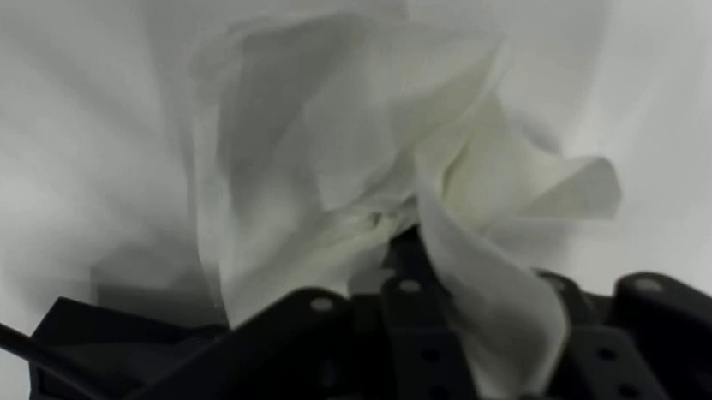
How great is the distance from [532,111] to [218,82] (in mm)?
77

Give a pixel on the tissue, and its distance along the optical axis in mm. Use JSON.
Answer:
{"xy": [344, 121], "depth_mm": 156}

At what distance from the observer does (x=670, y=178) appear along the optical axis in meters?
0.15

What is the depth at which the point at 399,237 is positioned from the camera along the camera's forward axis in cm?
15.9

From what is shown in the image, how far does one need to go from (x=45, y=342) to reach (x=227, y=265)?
0.06m

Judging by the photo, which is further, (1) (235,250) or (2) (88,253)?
(2) (88,253)

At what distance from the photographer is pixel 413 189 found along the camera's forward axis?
0.532 ft

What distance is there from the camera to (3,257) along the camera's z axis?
0.721 feet

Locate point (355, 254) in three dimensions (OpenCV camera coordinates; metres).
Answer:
(0.000, 0.015, 0.175)

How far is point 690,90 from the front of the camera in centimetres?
14.1

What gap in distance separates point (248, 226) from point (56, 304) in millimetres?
79

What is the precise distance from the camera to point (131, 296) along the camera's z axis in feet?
0.72

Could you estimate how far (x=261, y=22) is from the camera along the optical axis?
0.15 metres

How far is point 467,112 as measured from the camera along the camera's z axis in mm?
150

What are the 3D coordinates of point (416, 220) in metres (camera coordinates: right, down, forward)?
(0.015, 0.005, 0.163)

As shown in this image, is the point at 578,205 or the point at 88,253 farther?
the point at 88,253

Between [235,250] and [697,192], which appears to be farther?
[235,250]
